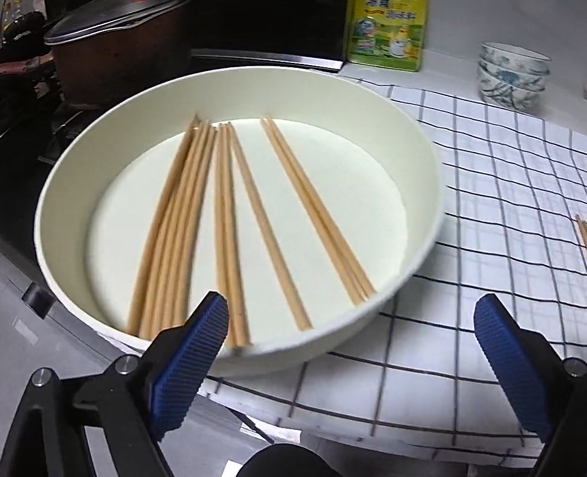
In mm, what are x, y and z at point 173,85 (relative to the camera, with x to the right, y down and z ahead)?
(-124, -145, 295)

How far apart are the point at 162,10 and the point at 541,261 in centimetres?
44.1

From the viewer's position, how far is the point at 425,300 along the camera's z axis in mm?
226

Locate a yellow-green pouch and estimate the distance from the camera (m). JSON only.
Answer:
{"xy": [388, 22], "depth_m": 0.467}

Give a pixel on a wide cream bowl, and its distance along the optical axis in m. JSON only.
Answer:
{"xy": [77, 188], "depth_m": 0.234}

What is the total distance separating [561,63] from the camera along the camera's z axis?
15.61 inches

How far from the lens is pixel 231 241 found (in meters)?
0.230

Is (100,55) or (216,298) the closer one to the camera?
(216,298)

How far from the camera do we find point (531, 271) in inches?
9.20

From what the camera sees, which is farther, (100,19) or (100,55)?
(100,55)

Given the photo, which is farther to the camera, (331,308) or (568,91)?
(568,91)

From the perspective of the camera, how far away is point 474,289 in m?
0.228

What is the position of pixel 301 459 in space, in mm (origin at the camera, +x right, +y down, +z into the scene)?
(-2, 283, 367)

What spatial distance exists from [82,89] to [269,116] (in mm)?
220

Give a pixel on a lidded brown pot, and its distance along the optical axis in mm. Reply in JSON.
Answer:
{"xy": [121, 44], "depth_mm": 267}

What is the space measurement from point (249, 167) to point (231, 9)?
1.328 ft

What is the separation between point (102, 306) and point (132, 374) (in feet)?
0.504

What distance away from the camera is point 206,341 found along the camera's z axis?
0.333 ft

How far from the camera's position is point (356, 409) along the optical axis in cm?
17.4

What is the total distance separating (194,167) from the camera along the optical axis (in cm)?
28.1
